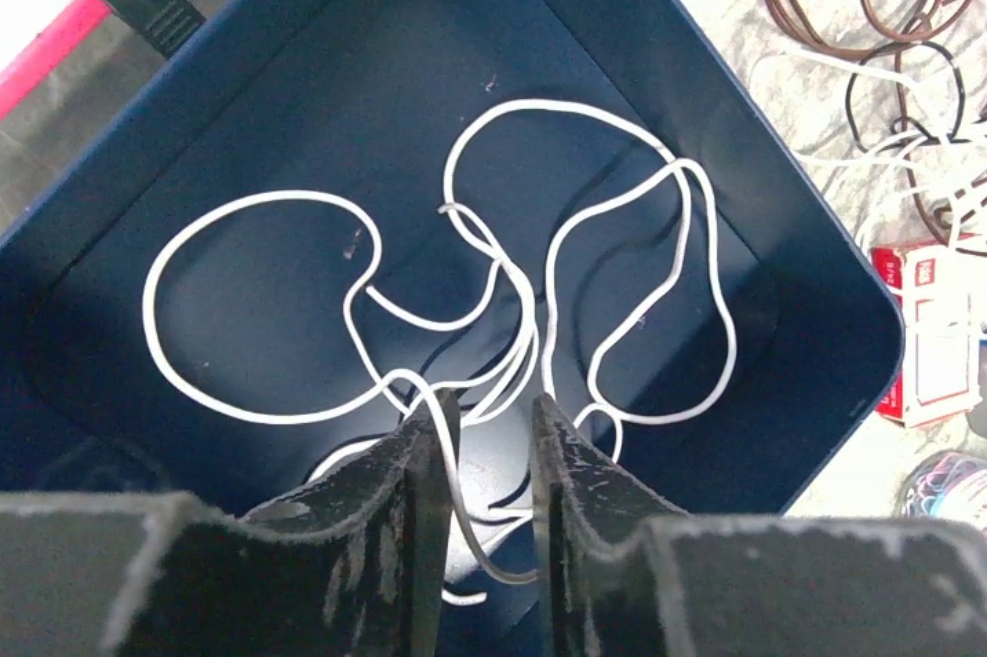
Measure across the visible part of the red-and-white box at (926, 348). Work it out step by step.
Actual size ≈ 7.1 cm
Edges: (924, 244), (929, 422)
Size in the image = sqrt((929 - 924)^2 + (422 - 244)^2) = 178 px
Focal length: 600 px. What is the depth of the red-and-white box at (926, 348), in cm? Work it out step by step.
Depth = focal length * actual size / size in the image = 600 * 7.1 / 178 = 23.9 cm
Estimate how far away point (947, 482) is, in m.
0.24
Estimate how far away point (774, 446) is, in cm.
18.6
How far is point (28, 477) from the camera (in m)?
0.13
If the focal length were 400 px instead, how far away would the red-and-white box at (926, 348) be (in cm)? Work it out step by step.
Depth = focal length * actual size / size in the image = 400 * 7.1 / 178 = 16.0 cm
